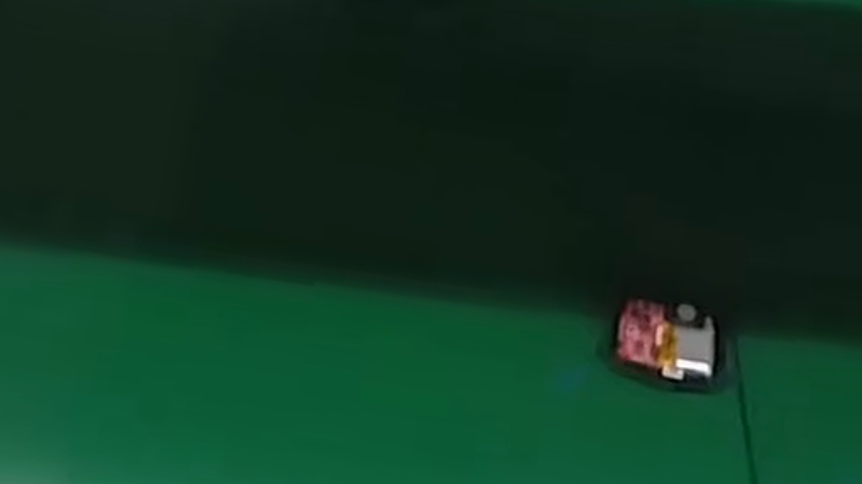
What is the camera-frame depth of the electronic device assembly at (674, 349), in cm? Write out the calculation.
Edge pixels: (612, 343), (722, 343)
Actual span across the view ≈ 4.2 cm
Span in the image = 722 − 612 = 110 px
Focal length ≈ 1130 px
Distance from the camera = focal length × actual span / span in the image = 1130 × 4.2 / 110 = 43.1 cm
